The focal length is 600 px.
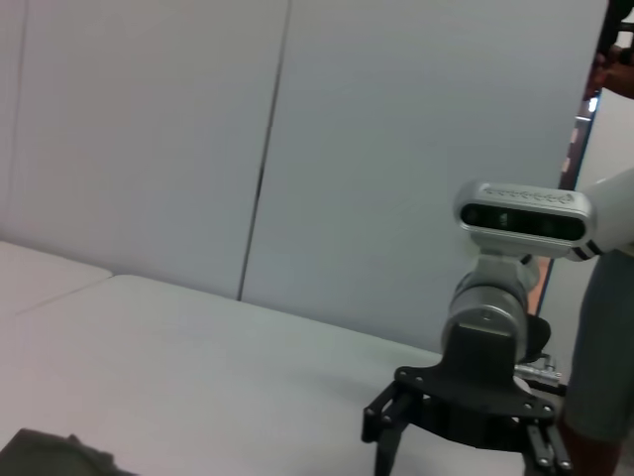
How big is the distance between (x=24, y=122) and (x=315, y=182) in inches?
17.57

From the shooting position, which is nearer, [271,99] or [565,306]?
[271,99]

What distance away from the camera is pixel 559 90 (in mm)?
773

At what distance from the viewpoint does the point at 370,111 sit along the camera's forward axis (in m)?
0.814

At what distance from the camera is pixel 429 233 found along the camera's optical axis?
32.65 inches

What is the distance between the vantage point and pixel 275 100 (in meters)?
0.833

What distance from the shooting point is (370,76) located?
0.806 m

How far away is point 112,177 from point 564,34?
2.110 feet

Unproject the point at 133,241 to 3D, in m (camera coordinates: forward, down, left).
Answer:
(0.905, -0.001, 0.264)

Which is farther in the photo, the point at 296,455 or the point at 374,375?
the point at 374,375

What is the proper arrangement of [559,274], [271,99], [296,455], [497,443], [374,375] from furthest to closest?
1. [559,274]
2. [271,99]
3. [374,375]
4. [296,455]
5. [497,443]

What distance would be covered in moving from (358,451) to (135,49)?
62.8 cm

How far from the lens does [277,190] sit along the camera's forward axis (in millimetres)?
854

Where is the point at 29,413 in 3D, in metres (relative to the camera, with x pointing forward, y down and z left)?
(0.487, 0.137, 0.224)

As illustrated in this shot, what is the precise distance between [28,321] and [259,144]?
37.3cm

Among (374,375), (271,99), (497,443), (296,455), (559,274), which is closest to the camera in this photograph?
(497,443)

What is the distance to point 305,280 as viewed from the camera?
2.848 feet

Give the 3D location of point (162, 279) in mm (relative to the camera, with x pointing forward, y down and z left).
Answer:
(902, 56, 220)

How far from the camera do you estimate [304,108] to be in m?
0.828

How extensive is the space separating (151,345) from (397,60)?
47.4 centimetres

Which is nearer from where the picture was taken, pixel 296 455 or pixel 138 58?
pixel 296 455

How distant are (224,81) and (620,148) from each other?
73.49 inches

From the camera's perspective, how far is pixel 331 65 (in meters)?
0.812
